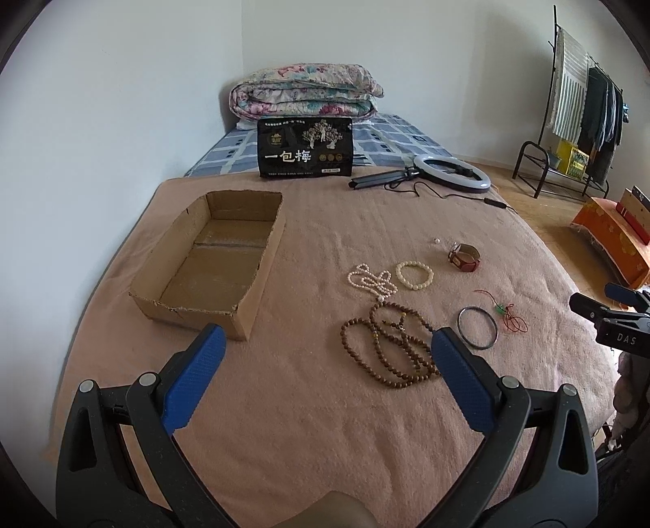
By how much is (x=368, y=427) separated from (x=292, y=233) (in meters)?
0.332

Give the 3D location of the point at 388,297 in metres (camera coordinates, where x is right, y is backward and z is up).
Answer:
(0.086, -0.337, -0.057)

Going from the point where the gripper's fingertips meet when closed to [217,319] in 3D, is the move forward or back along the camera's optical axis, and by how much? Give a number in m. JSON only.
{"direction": "forward", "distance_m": 0.114}

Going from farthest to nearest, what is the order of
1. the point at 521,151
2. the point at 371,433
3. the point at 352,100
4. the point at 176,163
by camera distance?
the point at 521,151
the point at 352,100
the point at 176,163
the point at 371,433

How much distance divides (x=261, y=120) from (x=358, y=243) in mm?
389

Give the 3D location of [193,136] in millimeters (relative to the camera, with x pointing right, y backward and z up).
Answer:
(-489, -757, 443)

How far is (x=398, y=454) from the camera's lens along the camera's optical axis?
0.184 m

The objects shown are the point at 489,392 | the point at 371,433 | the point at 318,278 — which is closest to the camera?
the point at 489,392

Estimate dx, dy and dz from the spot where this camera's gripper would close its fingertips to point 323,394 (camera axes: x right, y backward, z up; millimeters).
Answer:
(-3, -108, -113)

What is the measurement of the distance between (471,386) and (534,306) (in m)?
0.385

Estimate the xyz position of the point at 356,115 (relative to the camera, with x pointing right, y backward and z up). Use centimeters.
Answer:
(15.1, -111.0, 70.1)

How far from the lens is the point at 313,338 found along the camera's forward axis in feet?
0.950

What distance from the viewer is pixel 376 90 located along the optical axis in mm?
1003

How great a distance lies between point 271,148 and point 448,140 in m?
1.673

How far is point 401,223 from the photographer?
0.472 m

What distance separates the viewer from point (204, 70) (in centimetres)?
72.7

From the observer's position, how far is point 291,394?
23.7 centimetres

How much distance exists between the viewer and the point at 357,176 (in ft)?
2.039

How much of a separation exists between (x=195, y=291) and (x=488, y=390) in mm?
362

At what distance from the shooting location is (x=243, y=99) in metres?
0.973

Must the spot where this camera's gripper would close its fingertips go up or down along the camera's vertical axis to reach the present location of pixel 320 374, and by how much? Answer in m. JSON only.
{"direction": "down", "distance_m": 0.096}

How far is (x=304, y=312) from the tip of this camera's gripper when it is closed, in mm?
193

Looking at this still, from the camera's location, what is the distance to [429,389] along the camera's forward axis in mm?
236

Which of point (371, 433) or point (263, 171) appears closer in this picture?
point (371, 433)

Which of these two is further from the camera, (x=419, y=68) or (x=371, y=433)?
(x=419, y=68)

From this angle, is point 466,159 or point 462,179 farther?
point 466,159

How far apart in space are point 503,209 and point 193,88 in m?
1.097
